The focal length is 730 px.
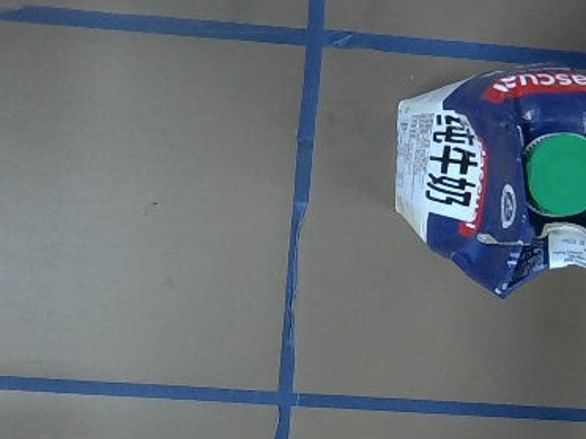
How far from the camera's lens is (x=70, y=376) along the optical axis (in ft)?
1.619

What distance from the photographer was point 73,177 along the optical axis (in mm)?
469

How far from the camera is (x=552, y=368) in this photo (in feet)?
1.614

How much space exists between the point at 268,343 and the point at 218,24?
20.6 centimetres

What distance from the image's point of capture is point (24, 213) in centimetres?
47.3

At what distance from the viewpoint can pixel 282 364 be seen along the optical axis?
19.35 inches

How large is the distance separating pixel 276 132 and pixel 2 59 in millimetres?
170

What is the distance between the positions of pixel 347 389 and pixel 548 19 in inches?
10.67

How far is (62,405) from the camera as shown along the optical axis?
497 millimetres

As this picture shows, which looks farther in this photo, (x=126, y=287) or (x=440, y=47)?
(x=126, y=287)

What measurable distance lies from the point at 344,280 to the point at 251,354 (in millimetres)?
81

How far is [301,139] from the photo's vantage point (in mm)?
463

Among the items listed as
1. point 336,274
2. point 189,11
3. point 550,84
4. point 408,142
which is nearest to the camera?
point 550,84

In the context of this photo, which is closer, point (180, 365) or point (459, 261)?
point (459, 261)

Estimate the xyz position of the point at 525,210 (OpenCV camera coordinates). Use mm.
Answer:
(88, -4, 273)

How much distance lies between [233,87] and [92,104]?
8.7 centimetres

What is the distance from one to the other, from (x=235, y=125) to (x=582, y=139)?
23.7 centimetres

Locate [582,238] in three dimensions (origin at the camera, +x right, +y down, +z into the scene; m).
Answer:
(0.112, 0.007, 0.279)

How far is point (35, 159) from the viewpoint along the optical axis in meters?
0.467

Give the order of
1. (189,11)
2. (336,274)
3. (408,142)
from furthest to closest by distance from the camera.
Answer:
(336,274)
(189,11)
(408,142)

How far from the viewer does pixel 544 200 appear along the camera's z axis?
277 millimetres

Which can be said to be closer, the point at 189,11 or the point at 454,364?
the point at 189,11

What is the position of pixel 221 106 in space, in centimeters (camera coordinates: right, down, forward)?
(-4.4, -7.0, 46.0)
